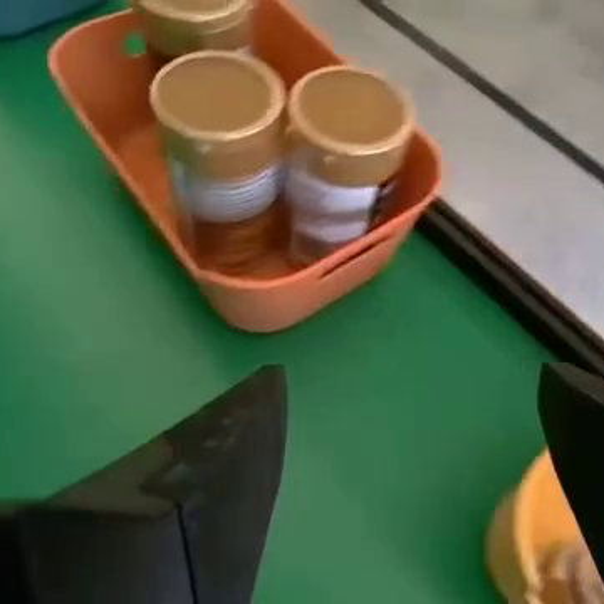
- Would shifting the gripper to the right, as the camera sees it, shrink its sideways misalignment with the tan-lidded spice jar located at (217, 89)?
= no
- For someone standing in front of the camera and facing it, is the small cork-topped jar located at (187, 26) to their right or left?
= right
